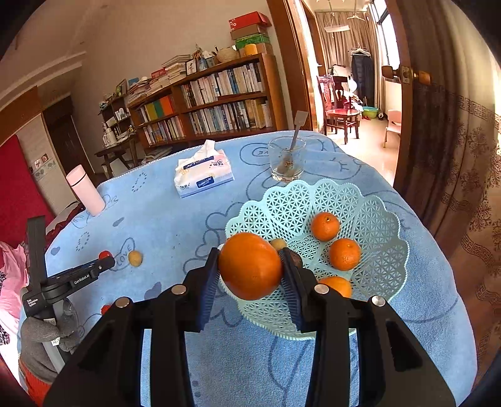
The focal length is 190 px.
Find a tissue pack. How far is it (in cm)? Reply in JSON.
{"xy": [204, 177], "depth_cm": 39.7}
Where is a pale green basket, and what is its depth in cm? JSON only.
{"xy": [385, 250], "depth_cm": 17.8}
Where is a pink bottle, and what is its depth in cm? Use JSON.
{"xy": [86, 191], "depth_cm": 41.8}
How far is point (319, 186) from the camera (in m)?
0.27
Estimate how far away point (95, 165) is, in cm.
350.3
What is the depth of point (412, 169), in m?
0.71
